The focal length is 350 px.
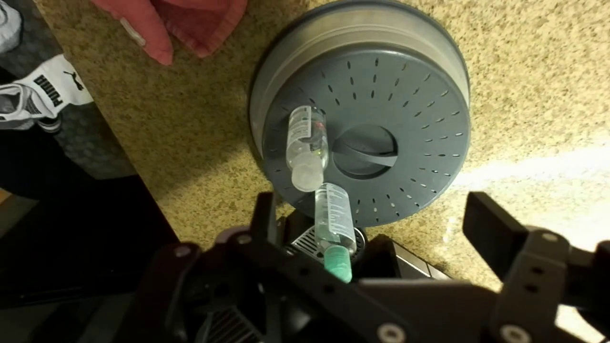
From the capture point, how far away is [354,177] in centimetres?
37.5

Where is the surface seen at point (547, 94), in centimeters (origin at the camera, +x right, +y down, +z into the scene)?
(27.9, -9.0, 40.6)

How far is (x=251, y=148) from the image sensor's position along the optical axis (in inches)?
17.76

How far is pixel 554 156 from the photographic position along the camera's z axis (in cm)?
45.3

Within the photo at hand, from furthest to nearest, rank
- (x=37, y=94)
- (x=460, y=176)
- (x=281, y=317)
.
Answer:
1. (x=37, y=94)
2. (x=460, y=176)
3. (x=281, y=317)

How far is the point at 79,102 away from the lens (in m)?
0.591

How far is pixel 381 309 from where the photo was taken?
0.249ft

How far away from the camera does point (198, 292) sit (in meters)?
0.110

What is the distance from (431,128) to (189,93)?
0.893ft

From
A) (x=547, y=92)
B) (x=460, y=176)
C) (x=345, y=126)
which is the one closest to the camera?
(x=345, y=126)

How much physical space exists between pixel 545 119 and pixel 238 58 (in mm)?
372

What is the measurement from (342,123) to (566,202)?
1.240 feet

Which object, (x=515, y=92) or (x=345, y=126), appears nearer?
(x=345, y=126)

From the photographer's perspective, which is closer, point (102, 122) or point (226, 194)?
point (226, 194)

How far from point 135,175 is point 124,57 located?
1.499 feet

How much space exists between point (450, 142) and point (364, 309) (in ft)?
1.004

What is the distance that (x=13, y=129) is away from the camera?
55.1 centimetres

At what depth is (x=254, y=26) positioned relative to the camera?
0.368 m

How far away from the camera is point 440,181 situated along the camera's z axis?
1.228ft

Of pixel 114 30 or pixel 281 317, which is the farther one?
pixel 114 30

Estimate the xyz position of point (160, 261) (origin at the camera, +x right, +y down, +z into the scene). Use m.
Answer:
(-0.043, 0.026, 0.103)

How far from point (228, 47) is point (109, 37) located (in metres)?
0.127

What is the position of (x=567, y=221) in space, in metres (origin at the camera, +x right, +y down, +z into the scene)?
(0.382, 0.072, 0.513)
